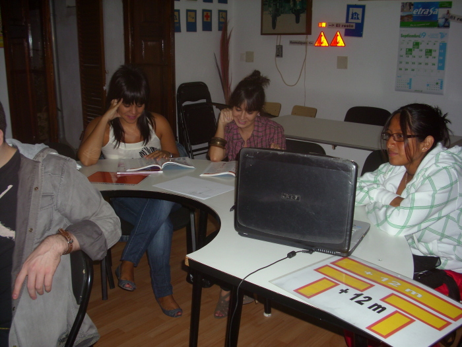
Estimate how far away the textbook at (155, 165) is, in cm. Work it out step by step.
Edges: (117, 166), (192, 163)
Real span: about 36.9 cm
Span in pixels = sqrt((192 - 117)^2 + (166 - 163)^2) = 75 px
Focal length: about 490 px
Depth = focal length * real span / span in pixels = 490 * 36.9 / 75 = 241.1 cm
